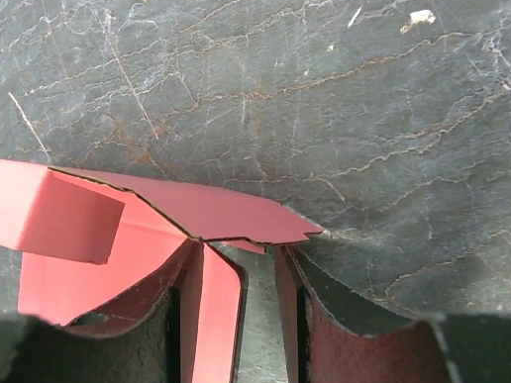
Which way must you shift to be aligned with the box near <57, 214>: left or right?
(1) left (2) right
1
